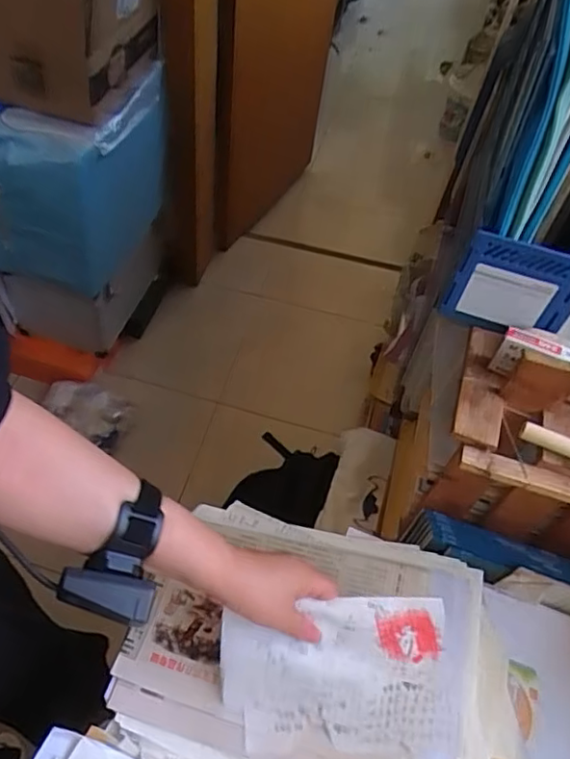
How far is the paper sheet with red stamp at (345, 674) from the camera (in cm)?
51.0
